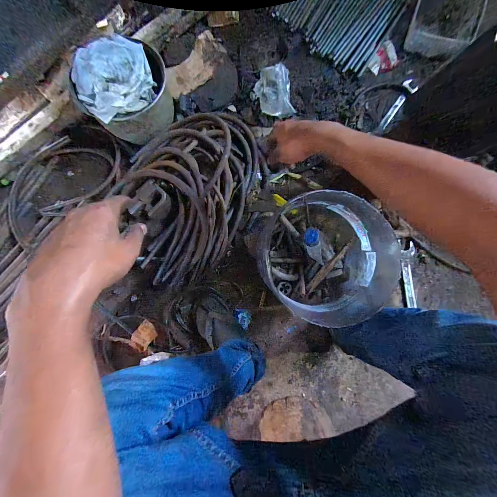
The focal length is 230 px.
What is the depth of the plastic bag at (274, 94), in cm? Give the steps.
Opposite edges: (280, 62), (280, 118)
Physical size across the line of sight ≈ 16.6 cm
Size in pixels = 118 - 62 = 56 px
Depth = focal length * physical size / size in pixels = 230 * 16.6 / 56 = 68.2 cm
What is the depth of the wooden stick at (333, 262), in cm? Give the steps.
Opposite edges: (354, 238), (305, 293)
Physical size across the line of sight ≈ 17.2 cm
Size in pixels = sqrt((354 - 305)^2 + (293 - 238)^2) = 74 px
Depth = focal length * physical size / size in pixels = 230 * 17.2 / 74 = 53.5 cm
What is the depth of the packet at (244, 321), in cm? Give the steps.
Opposite edges: (245, 309), (245, 330)
Physical size across the line of sight ≈ 6.1 cm
Size in pixels = 330 - 309 = 21 px
Depth = focal length * physical size / size in pixels = 230 * 6.1 / 21 = 66.8 cm
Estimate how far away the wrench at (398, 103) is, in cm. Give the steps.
Opposite edges: (414, 79), (379, 125)
Physical size across the line of sight ≈ 17.4 cm
Size in pixels = sqrt((414 - 379)^2 + (125 - 79)^2) = 58 px
Depth = focal length * physical size / size in pixels = 230 * 17.4 / 58 = 69.0 cm
